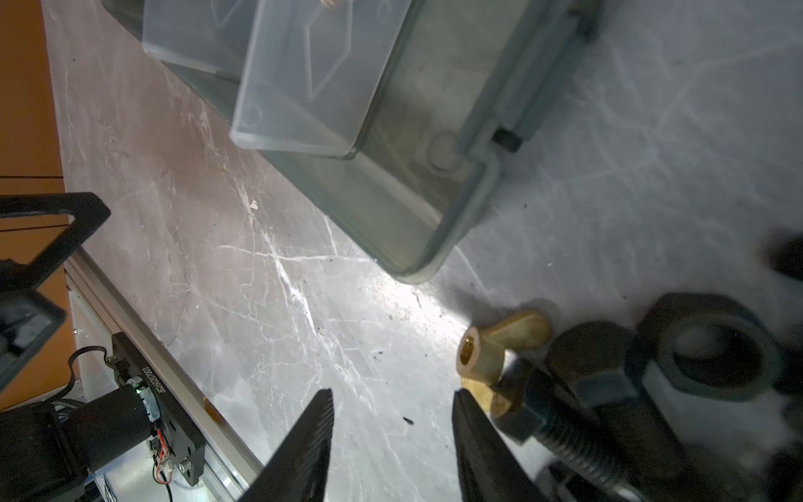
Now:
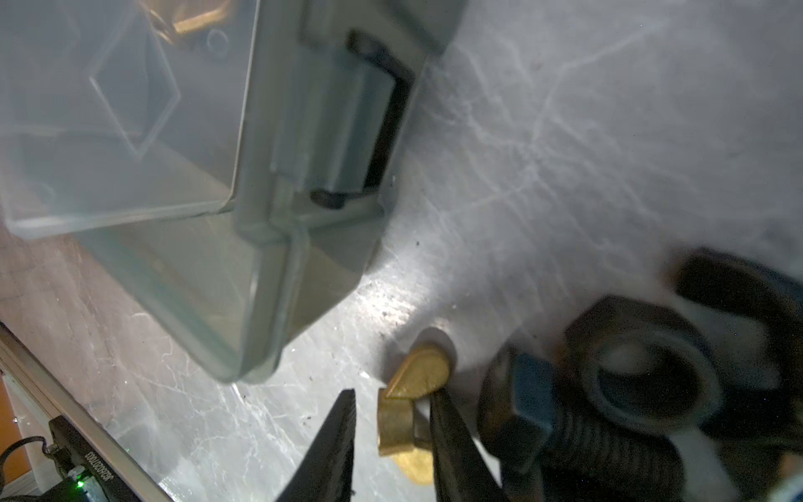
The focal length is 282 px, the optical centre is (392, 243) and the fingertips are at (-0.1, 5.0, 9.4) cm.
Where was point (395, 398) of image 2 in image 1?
[492, 345]
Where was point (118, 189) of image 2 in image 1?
[296, 123]
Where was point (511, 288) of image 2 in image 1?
[610, 253]
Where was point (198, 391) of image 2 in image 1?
[271, 320]
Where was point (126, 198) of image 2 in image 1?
[297, 132]
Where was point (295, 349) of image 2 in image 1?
[381, 291]
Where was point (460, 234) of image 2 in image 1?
[569, 201]
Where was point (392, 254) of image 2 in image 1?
[497, 214]
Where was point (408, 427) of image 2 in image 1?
[498, 368]
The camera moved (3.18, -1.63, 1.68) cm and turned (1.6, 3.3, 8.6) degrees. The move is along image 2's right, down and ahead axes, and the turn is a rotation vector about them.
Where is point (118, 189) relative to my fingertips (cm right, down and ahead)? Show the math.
Same point in image 1: (296, 123)
Lens distortion: small
With the camera's turn undone = (296, 123) rotated by (-1.6, -3.3, -8.6) degrees = (262, 147)
Parallax in x = 262 - 118 = 144 px
Pixels from centre = 262 - 392 = -130 px
Depth = (focal length · move right - pixels from centre · move ahead) / parallax = (282 · 3.18 - (-130) · 1.68) / 144 = (896.76 - (-218.4)) / 144 = 1115.16 / 144 = 7.7 cm
Right of the camera = (x - centre x) · depth / focal length = (118 - 392) · 7.7 / 282 = -7.5 cm
Down from the camera = (y - centre y) · depth / focal length = (189 - 243) · 7.7 / 282 = -1.5 cm
Offset = (right, down, depth) - fingertips = (-7.5, -1.5, 7.7) - (-0.1, 5.0, 9.4) = (-7.4, -6.5, -1.7) cm
Is that point where the fingertips would close? no
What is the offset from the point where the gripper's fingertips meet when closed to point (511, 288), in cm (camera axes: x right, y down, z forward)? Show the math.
Same point in image 1: (610, 253)
Lens distortion: small
With the camera's turn undone = (610, 253) rotated by (-1.6, -3.3, -8.6) degrees = (585, 230)
Parallax in x = 585 - 511 = 74 px
Pixels from centre = 585 - 392 = 193 px
Depth = (focal length · move right - pixels from centre · move ahead) / parallax = (282 · 3.18 - 193 · 1.68) / 74 = (896.76 - 324.24) / 74 = 572.52 / 74 = 7.7 cm
Right of the camera = (x - centre x) · depth / focal length = (511 - 392) · 7.7 / 282 = 3.2 cm
Down from the camera = (y - centre y) · depth / focal length = (288 - 243) · 7.7 / 282 = 1.2 cm
Offset = (right, down, depth) - fingertips = (3.2, 1.2, 7.7) - (-0.1, 5.0, 9.4) = (3.3, -3.8, -1.7) cm
Is that point where the fingertips would close? no
